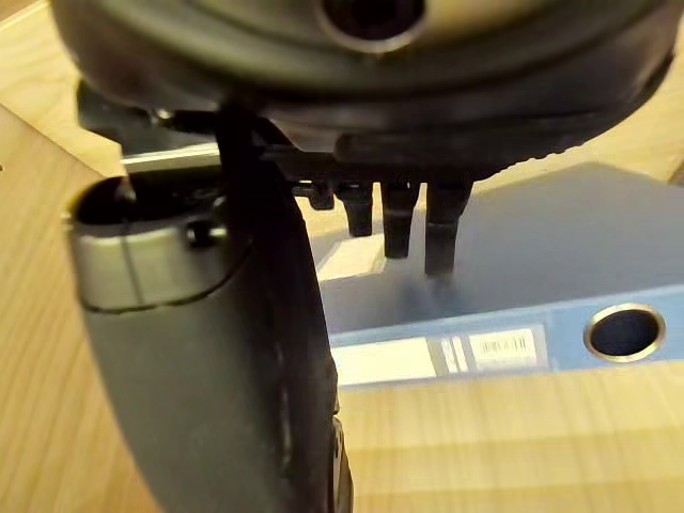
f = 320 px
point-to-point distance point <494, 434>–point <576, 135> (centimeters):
39
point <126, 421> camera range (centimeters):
6
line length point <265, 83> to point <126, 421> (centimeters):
6
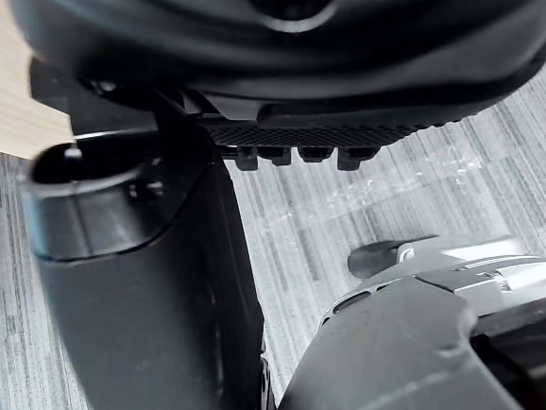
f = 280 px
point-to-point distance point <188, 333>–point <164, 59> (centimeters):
4
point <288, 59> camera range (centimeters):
5
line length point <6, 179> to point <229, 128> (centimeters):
127
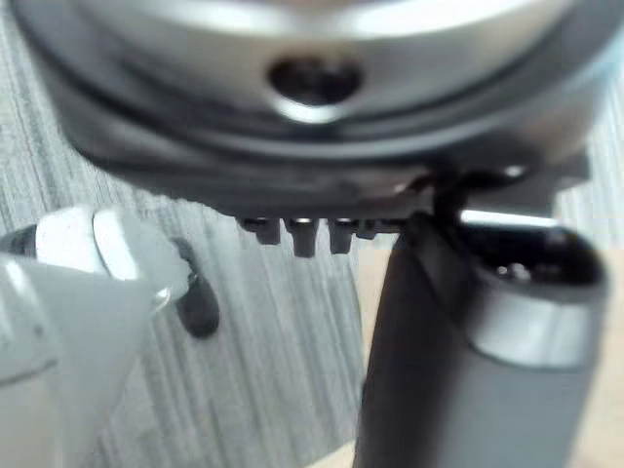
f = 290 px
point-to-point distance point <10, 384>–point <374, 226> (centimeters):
17
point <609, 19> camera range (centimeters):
10
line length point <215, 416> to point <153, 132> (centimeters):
70
